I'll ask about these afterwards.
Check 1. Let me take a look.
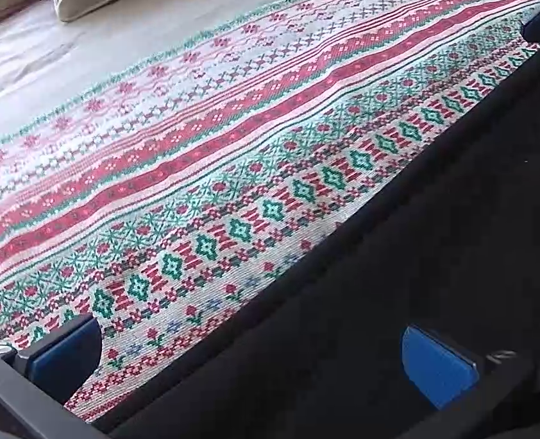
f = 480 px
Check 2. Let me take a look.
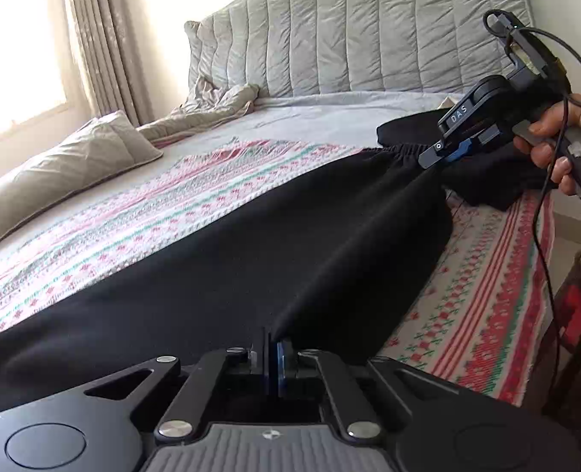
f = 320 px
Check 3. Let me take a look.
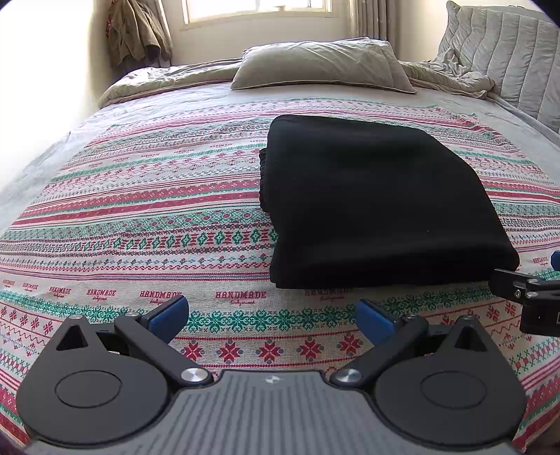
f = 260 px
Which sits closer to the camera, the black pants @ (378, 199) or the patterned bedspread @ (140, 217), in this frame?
Pretty sure it's the black pants.

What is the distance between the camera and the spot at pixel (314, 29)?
Around 1.787 m.

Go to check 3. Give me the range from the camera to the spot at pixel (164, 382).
I'd estimate 0.056 m.

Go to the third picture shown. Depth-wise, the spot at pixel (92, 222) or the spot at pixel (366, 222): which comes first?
The spot at pixel (366, 222) is nearer the lens.

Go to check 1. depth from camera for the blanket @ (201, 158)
Roughly 0.254 m.

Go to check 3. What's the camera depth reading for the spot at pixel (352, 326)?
0.165 m or so.

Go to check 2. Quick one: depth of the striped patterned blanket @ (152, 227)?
0.413 m from the camera.

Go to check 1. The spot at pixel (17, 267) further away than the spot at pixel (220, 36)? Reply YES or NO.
NO

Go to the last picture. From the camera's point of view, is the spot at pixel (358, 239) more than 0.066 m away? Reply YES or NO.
YES

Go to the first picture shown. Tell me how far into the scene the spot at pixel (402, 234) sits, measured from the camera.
Approximately 0.188 m.

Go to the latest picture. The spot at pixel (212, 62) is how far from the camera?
Depth: 1.112 m.

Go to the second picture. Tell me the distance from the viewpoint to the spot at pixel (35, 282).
Around 0.338 m.

